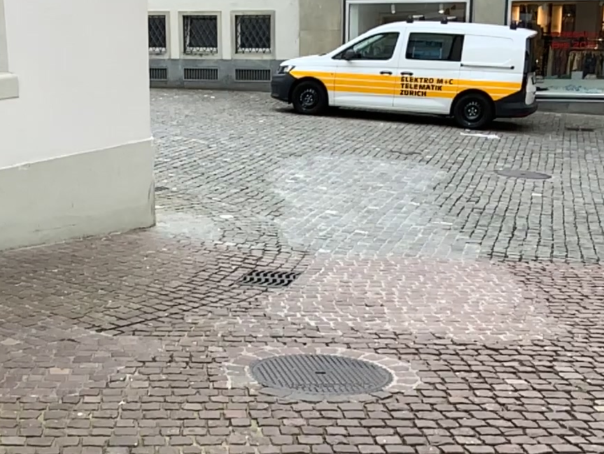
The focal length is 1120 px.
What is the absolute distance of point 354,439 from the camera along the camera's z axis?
4569 mm

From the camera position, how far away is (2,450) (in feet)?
14.0

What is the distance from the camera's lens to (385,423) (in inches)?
188

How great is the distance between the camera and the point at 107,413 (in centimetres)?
477

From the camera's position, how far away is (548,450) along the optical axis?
453 cm
